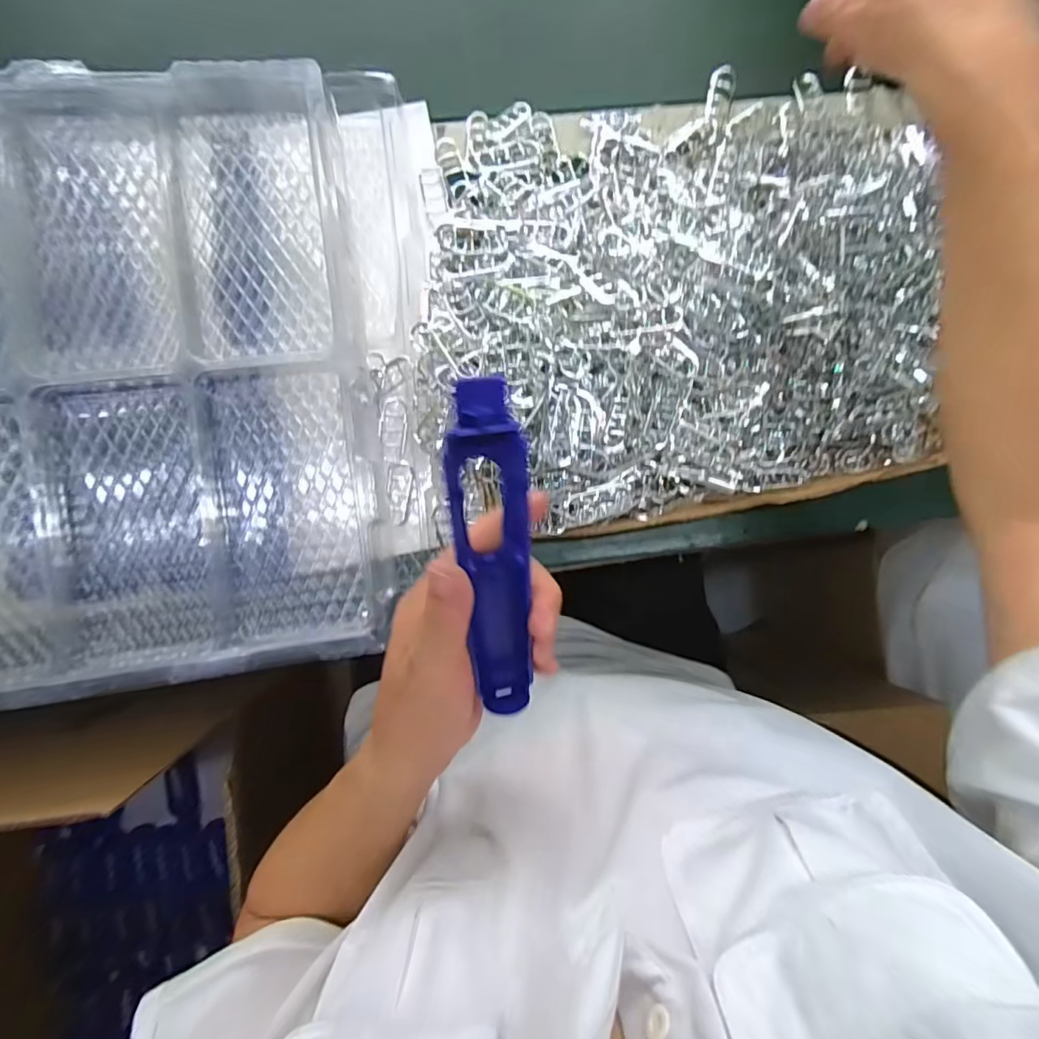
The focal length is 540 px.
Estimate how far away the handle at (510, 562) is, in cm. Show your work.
Edge pixels: (486, 376), (497, 715)
Actual size ≈ 16.8 cm
Apparent size = √((497 - 486)² + (715 - 376)²) = 339 px
Distance = focal length · actual size / apparent size = 540 · 16.8 / 339 = 26.8 cm
